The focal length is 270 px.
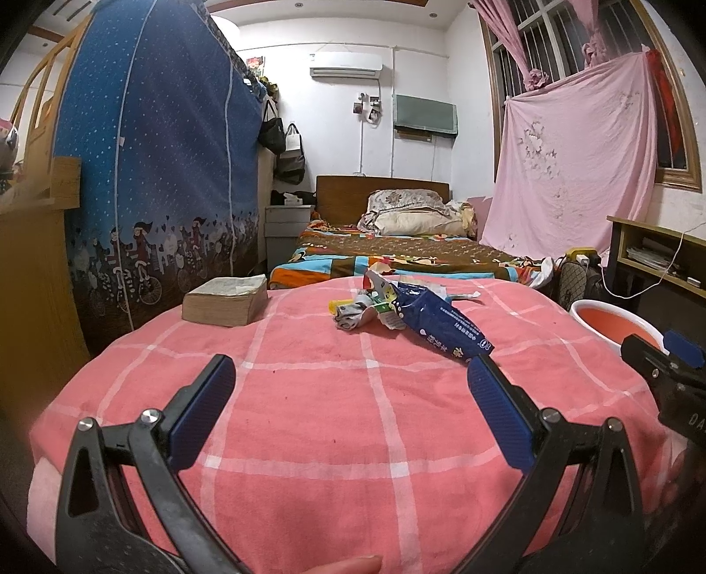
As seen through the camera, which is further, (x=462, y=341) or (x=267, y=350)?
(x=267, y=350)

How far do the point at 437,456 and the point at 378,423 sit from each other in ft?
0.142

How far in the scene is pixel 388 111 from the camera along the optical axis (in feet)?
8.275

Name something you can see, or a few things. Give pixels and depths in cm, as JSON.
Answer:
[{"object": "pink cloth", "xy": [353, 420], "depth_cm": 15.4}]

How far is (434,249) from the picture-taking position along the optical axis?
1.631 meters

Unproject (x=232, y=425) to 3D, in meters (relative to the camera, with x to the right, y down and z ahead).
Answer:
(-0.072, 0.089, 0.141)

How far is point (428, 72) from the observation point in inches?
93.86

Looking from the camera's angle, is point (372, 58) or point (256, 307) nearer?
point (256, 307)

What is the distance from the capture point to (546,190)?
1.299m

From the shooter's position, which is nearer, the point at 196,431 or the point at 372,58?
the point at 196,431

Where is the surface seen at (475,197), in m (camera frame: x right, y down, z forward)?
(1.209, -0.801, 2.281)

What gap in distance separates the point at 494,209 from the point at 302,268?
1737 mm

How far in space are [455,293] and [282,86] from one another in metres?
3.079

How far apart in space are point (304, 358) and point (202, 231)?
1.036 m

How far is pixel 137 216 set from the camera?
0.618 m

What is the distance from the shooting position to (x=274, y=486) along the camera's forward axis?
104mm

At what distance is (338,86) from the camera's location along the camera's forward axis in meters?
2.412

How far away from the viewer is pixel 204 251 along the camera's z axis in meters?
1.061
